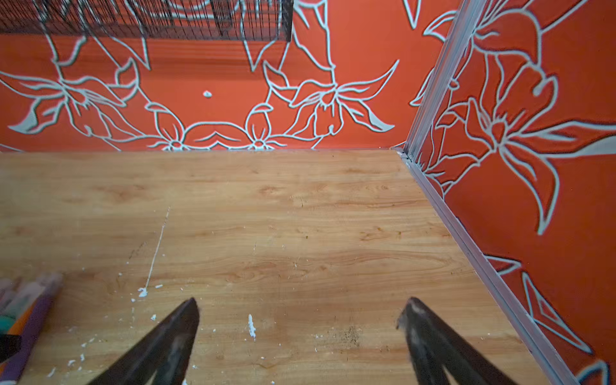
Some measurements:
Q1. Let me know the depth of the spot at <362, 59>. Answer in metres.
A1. Looks like 0.511 metres.

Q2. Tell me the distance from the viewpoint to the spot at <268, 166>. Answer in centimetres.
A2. Its depth is about 55.3 centimetres.

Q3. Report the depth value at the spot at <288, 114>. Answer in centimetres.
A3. Approximately 58.4 centimetres.

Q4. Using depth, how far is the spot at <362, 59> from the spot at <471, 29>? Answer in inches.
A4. Roughly 8.9 inches in a straight line.

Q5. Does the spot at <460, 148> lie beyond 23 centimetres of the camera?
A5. yes

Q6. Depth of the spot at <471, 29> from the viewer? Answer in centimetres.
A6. About 45.8 centimetres from the camera.

